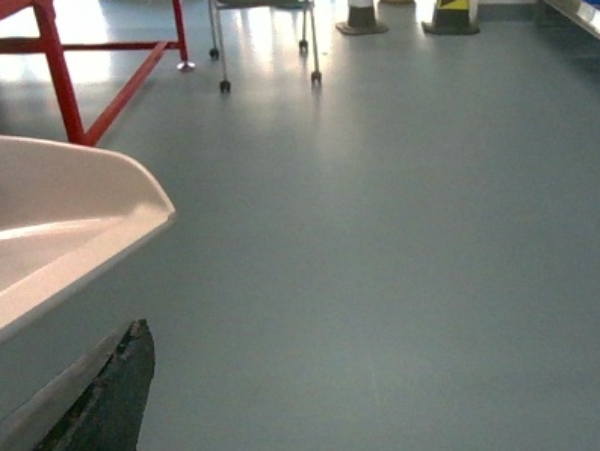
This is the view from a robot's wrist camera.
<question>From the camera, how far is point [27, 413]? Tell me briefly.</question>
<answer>Roughly 80 mm from the viewpoint.</answer>
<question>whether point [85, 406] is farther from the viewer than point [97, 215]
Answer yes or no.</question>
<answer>No.</answer>
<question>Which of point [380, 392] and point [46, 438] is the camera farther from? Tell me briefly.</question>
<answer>Farther: point [380, 392]</answer>
